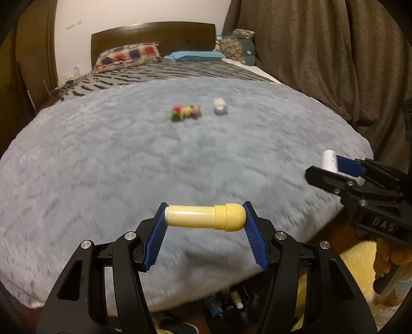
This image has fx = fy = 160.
What's the range from the camera to the yellow tube located at (204, 216)? Tell me briefly.
Answer:
Approximately 10.3 cm.
Let me know the depth of pixel (156, 215). Tell me briefly.
Answer:
About 9.8 cm from the camera.
Depth-wise, which is further back, pixel (313, 226) or pixel (108, 271)? Tell me briefly.
Answer:
Pixel (313, 226) sits farther back.
checking depth order, pixel (172, 170) or pixel (249, 55) nearer the camera? Tell me briefly.
Answer:
pixel (172, 170)
Which one is closer to the lens, pixel (299, 157) or pixel (116, 234), in this image? Tell me briefly.
Answer:
I'd say pixel (116, 234).
From the yellow tube located at (204, 216), how far is pixel (172, 170)? Tell me briefly.
Answer:
approx 14.1 cm
